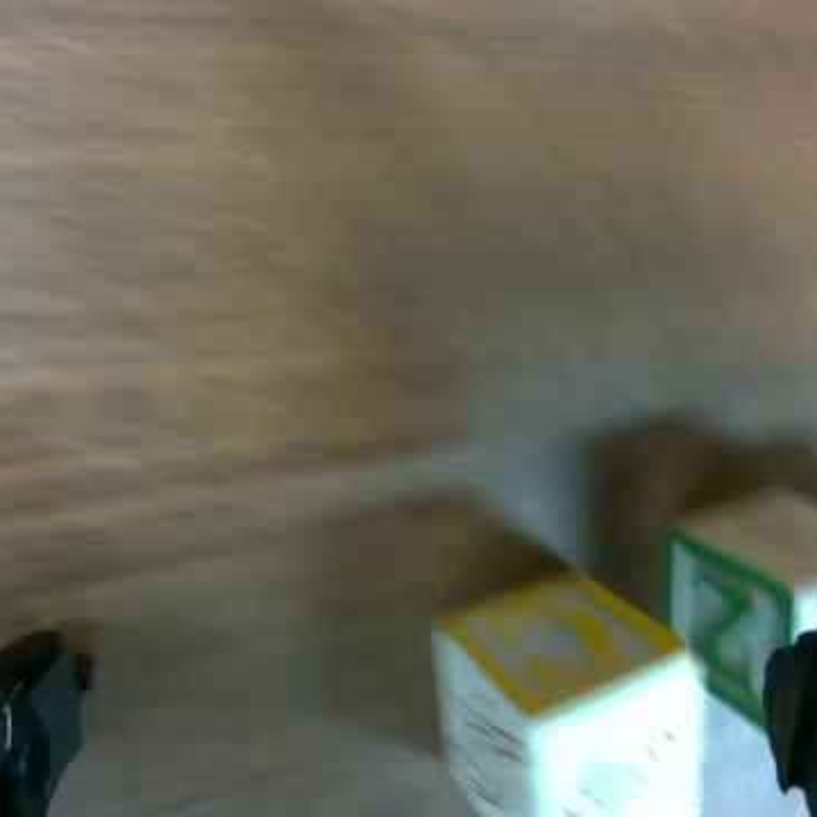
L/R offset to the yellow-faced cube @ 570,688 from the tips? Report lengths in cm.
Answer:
right by 2.0
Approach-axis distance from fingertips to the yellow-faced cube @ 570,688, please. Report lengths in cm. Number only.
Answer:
0.5
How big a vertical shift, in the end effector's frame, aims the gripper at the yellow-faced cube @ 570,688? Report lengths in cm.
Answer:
down by 0.9
